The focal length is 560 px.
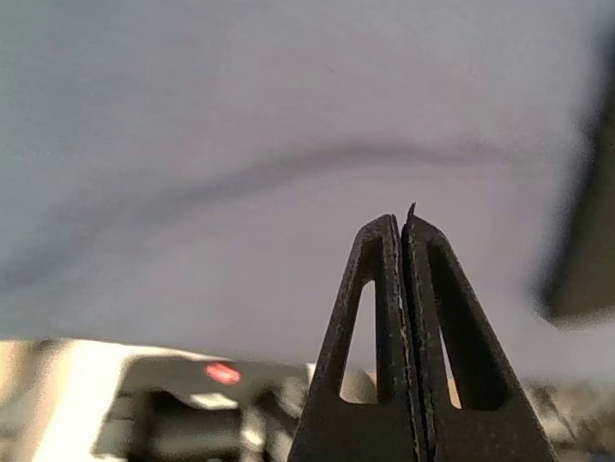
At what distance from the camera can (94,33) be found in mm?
292

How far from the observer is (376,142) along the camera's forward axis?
1.231ft

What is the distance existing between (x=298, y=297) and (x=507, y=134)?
193 millimetres

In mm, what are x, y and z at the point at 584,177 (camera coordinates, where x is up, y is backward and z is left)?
(43, -434, -222)

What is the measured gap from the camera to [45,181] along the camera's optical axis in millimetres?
302

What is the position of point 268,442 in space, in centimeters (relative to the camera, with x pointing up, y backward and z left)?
(-32.8, -85.6, 6.1)

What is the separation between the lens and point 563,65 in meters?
0.403

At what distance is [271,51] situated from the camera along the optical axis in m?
0.335

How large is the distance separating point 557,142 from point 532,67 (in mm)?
62

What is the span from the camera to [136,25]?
0.983ft

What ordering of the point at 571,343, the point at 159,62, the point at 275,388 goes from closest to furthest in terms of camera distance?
1. the point at 159,62
2. the point at 571,343
3. the point at 275,388

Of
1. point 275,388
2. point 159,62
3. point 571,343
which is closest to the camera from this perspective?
point 159,62

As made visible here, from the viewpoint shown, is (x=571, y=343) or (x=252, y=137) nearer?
(x=252, y=137)

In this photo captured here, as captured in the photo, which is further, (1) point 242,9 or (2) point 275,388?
(2) point 275,388

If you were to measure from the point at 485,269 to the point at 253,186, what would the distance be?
0.202 meters

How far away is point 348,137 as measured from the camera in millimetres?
368

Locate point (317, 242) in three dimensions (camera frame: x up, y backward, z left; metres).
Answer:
(-0.008, -0.377, -0.007)

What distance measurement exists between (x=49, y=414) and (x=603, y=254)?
2.141ft

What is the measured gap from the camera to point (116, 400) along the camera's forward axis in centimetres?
74.1

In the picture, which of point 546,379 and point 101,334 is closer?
point 101,334

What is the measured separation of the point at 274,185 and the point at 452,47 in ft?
0.504

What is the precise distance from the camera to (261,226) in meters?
0.361

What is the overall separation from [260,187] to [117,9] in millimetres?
123
